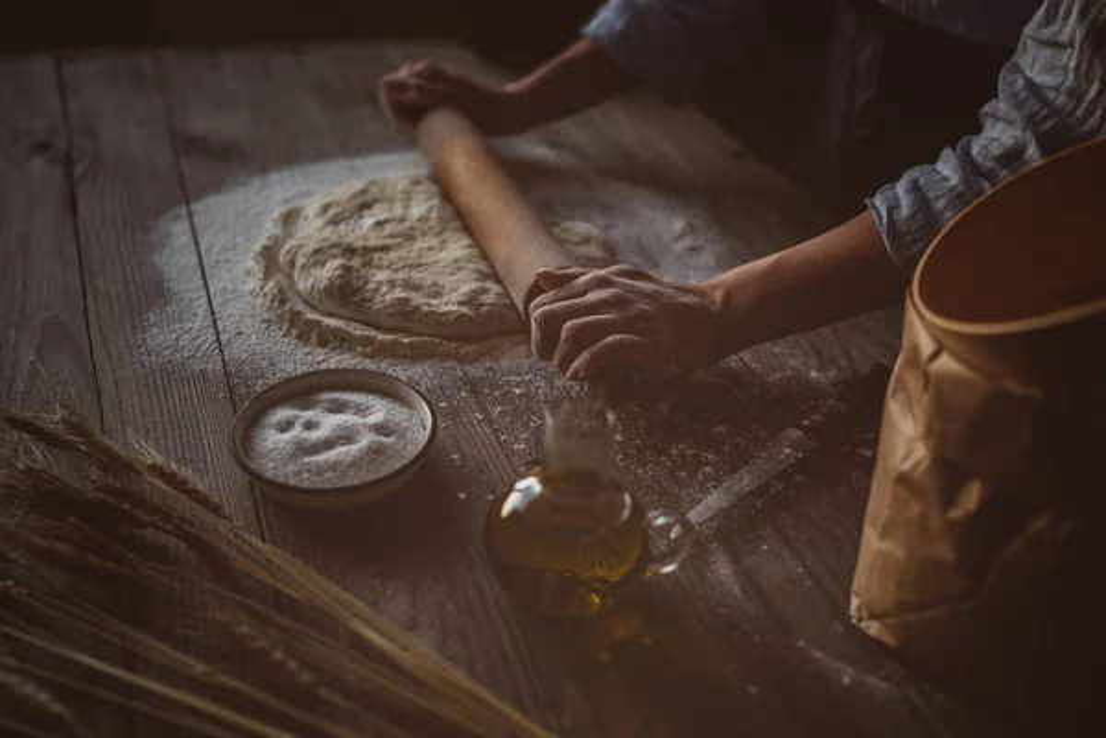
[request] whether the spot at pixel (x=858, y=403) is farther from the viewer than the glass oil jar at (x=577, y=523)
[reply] Yes.
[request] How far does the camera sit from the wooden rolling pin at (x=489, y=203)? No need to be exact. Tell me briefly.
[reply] Around 120 centimetres.
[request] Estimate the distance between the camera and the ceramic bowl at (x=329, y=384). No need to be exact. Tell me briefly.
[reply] About 99 centimetres from the camera.
